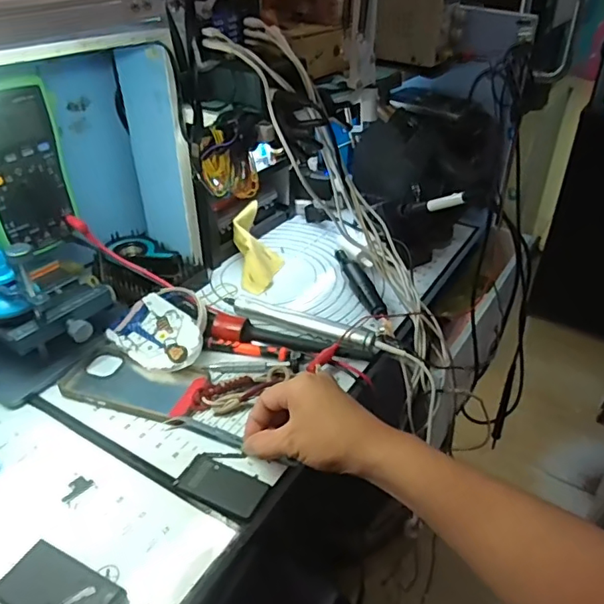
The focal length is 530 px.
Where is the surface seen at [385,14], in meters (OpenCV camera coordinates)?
(0.119, -0.402, 0.712)

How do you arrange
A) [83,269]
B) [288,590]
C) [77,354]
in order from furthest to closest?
[288,590] > [83,269] > [77,354]

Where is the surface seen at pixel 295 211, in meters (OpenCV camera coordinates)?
(-0.007, -0.144, 0.835)

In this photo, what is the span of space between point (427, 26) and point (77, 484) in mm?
680

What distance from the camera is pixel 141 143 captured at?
25.11 inches

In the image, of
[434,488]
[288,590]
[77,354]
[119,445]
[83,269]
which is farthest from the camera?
[288,590]

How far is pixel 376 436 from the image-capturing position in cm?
40.2

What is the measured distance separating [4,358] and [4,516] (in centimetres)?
17.8

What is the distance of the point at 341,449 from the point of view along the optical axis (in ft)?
1.343

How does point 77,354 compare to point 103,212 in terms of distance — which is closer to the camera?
point 77,354

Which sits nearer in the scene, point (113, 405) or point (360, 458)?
point (360, 458)

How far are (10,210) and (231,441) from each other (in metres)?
0.312

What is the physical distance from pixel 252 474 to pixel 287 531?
47.6 centimetres

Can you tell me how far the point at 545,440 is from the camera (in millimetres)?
1442

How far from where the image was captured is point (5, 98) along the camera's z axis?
493 millimetres

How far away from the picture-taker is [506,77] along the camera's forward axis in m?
0.694

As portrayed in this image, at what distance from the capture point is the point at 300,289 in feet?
2.289

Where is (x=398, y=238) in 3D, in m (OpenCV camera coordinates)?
(0.132, -0.086, 0.694)

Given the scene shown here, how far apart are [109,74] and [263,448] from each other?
0.445 metres

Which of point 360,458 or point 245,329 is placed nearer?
point 360,458

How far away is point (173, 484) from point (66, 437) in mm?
117

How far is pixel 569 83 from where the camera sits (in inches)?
67.58

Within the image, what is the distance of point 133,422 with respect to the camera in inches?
20.47
